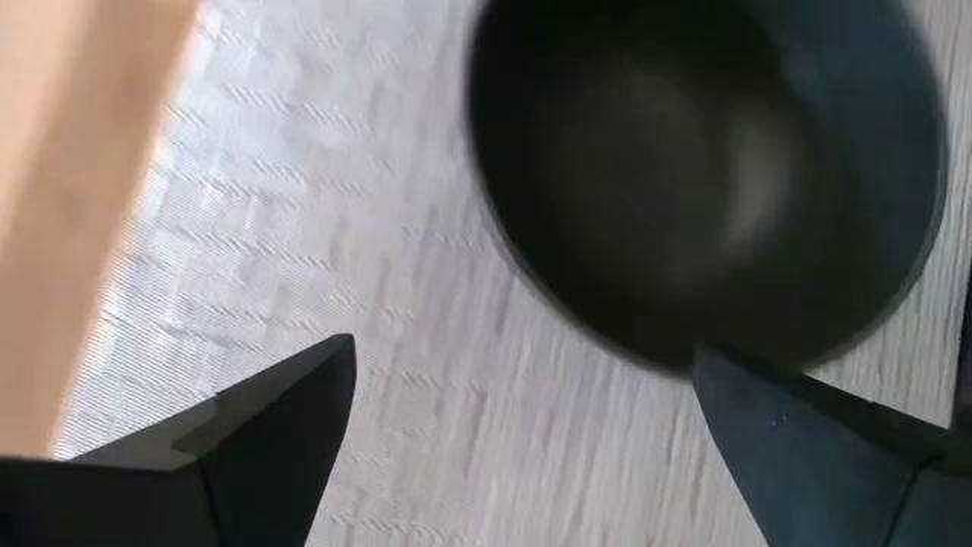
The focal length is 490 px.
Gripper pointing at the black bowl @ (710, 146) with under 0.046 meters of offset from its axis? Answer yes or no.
No.
